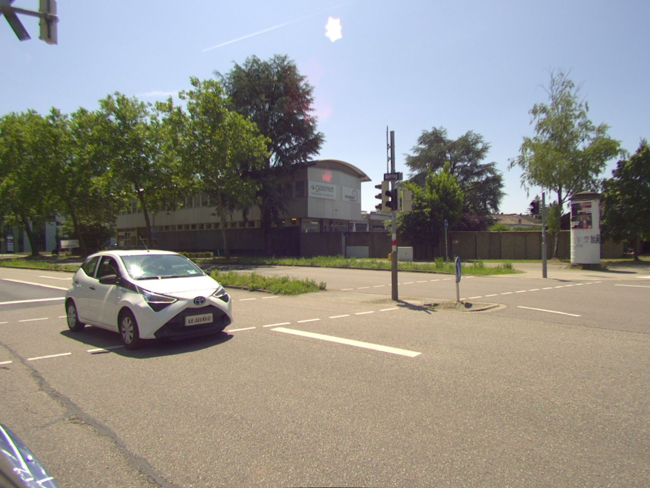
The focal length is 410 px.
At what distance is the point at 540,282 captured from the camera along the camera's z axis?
573 inches

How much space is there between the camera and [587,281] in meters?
15.1

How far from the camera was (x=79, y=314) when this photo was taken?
284 inches

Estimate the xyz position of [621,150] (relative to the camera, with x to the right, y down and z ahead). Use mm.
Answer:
(21784, -6696, 29335)

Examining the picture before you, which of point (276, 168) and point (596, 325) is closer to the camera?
point (596, 325)

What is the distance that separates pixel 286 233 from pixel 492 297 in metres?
31.1

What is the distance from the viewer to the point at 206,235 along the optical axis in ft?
160

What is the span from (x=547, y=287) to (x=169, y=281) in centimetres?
1158

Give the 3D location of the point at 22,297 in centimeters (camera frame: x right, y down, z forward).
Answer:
(-993, 172, 1352)

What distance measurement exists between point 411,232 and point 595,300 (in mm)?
22585

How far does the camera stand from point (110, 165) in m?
38.6

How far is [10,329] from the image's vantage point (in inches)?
316

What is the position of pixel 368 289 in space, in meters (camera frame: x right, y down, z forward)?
(1.47, 1.49, 13.69)

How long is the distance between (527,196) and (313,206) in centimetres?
1847

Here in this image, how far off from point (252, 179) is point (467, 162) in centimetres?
3693

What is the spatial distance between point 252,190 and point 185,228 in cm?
2570

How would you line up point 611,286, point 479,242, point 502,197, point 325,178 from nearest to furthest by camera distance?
point 611,286, point 479,242, point 325,178, point 502,197

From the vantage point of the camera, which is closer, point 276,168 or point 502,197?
point 276,168

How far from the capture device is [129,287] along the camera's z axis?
258 inches

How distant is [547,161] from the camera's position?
2716 cm

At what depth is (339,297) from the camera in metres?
11.8

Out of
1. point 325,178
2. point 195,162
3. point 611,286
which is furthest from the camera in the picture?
point 325,178

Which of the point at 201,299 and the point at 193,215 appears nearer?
the point at 201,299
